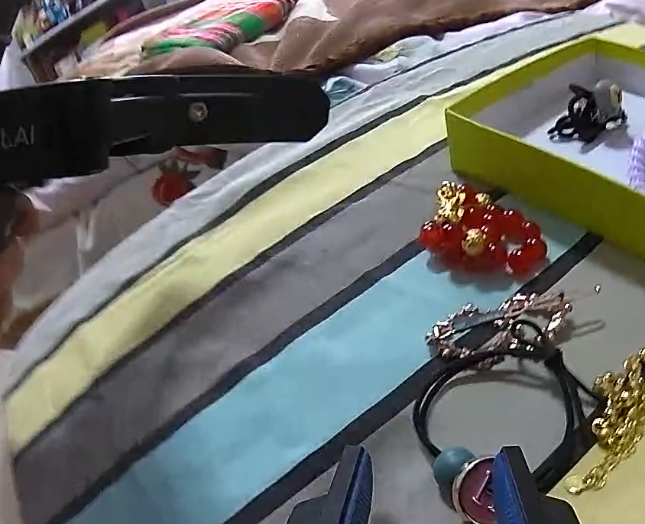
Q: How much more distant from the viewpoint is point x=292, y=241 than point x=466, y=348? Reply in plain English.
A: Approximately 7.4 cm.
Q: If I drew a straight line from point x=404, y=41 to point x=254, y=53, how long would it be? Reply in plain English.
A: About 25.7 cm.
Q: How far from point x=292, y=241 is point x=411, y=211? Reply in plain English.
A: ~5.8 cm
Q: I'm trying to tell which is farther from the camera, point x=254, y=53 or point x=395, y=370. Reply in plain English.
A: Point x=254, y=53 lies farther out.
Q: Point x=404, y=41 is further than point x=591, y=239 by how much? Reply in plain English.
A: Point x=404, y=41 sits 36.3 cm further back.
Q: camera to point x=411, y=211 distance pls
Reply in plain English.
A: Estimated at 21.6 cm.
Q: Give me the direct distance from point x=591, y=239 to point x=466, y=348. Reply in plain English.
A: 7.6 cm or so.
